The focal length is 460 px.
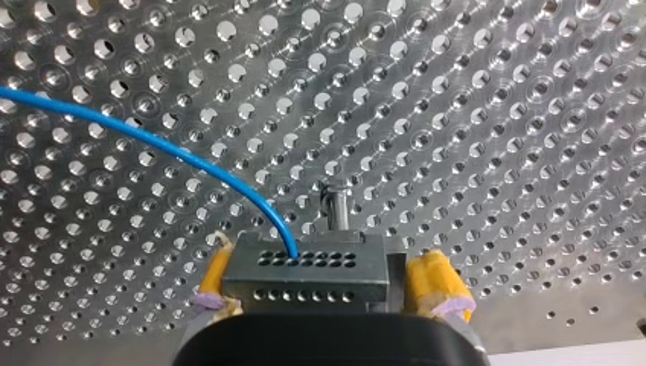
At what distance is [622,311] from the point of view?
324 millimetres

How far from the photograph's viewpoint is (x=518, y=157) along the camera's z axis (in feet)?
0.840

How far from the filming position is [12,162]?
253 mm

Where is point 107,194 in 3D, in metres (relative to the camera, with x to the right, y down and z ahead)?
(-0.125, -0.001, 0.265)

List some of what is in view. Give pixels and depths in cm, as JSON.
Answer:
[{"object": "post", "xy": [335, 206], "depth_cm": 25.4}, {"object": "connector", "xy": [305, 269], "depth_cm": 13.3}]

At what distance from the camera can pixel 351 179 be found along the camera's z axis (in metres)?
0.263

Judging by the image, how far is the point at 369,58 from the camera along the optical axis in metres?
0.225

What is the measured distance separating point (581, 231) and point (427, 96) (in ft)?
0.450

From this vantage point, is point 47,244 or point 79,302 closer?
point 47,244

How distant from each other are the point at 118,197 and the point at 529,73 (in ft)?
0.765

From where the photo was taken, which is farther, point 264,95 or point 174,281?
point 174,281

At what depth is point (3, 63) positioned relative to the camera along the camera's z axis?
223 mm

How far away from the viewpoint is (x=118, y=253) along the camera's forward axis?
0.291 meters

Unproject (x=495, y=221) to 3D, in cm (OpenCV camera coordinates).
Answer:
(10.4, 1.6, 28.0)

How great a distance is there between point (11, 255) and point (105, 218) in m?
0.072

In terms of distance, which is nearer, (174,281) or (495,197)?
(495,197)

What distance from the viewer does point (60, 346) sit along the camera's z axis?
335 millimetres

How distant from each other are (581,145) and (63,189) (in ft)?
0.953
